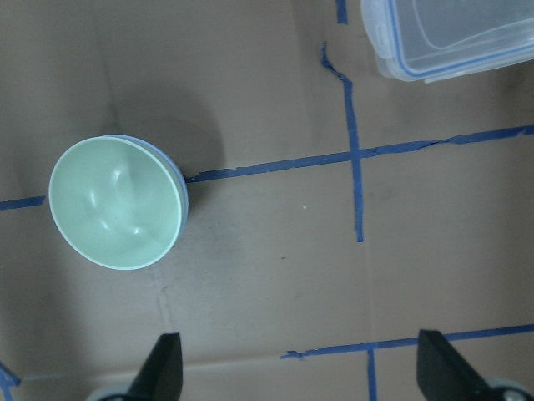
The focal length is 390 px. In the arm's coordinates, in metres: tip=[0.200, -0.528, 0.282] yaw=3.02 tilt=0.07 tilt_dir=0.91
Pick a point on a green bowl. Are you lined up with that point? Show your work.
Green bowl: at (118, 192)
Going straight down, the gripper lands at: (289, 208)
Gap right in the image ≈ -0.189 m
Gap up in the image ≈ 0.023 m
Image right, in the arm's axes = (cos(yaw), sin(yaw)) = (cos(3.02), sin(3.02)) = (-0.993, 0.121)
Image up, in the arm's axes = (-sin(yaw), cos(yaw)) = (-0.121, -0.993)
Move = gap right × image right + gap up × image up = -0.189 × (-0.993, 0.121) + 0.023 × (-0.121, -0.993) = (0.185, -0.046) m
New position = tip + move = (0.200, -0.528) + (0.185, -0.046) = (0.385, -0.574) m
Distance to move = √(0.185² + (-0.046)²) = 0.191 m
Lined up (within 0.02 m)? 0.191 ≥ 0.02, so no
